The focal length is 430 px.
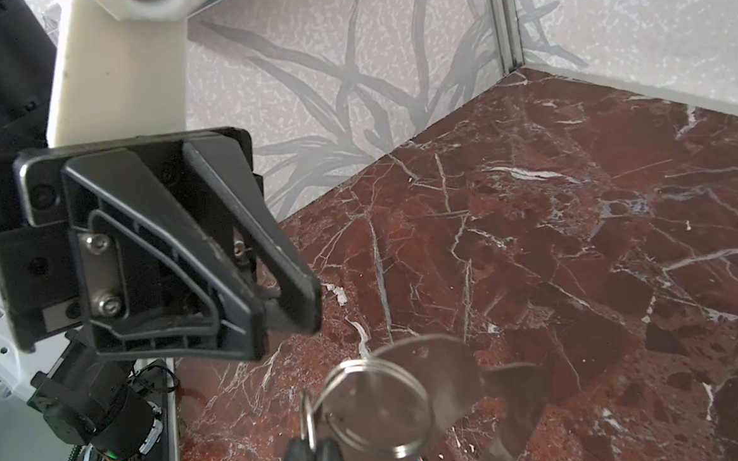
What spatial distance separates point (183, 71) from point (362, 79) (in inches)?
24.70

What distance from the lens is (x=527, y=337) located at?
1.383 feet

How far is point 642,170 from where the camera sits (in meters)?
0.521

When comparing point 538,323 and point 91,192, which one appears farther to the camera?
point 538,323

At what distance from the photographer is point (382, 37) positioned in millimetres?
730

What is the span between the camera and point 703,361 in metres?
0.364

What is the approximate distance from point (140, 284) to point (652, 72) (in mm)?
711

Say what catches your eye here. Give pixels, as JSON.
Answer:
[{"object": "larger split ring", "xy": [379, 408]}, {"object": "small ring", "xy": [309, 416]}]

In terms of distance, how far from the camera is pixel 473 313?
0.457m

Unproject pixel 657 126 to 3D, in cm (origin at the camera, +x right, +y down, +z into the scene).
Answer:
(33.6, -11.7, 56.2)

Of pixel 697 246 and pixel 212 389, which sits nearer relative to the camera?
pixel 697 246

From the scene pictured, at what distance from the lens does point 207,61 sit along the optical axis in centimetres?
62.4

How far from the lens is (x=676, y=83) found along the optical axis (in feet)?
2.021

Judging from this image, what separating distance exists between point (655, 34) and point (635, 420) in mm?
481

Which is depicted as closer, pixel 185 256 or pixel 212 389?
pixel 185 256

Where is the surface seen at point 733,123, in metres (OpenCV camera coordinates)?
(0.387, -0.110, 0.523)

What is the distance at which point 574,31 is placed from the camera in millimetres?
704

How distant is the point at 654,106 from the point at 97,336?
2.156 ft
